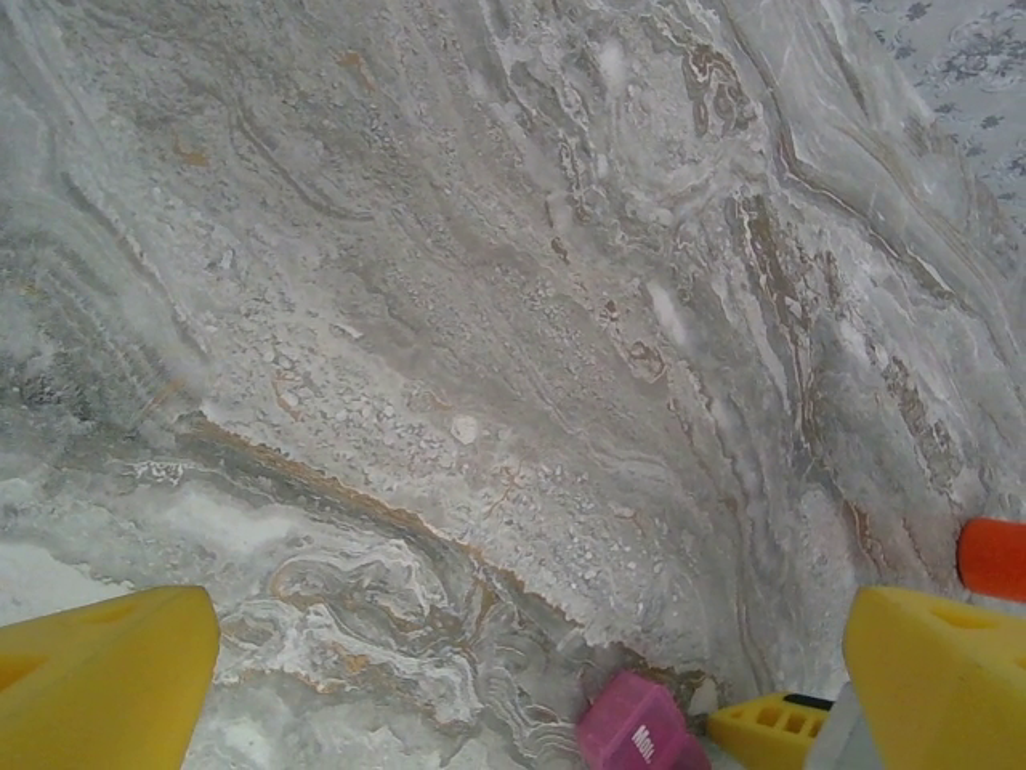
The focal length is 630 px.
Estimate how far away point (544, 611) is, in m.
0.24
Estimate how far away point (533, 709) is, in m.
0.24
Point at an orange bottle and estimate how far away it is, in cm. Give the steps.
Pixel: (994, 557)
Opposite edges: (991, 518), (991, 595)
Size in the image = 595 - 518 = 77 px
True size ~ 5.2 cm
Distance from the camera = focal length * true size / size in the image = 630 * 5.2 / 77 = 42.5 cm
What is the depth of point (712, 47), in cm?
31.0
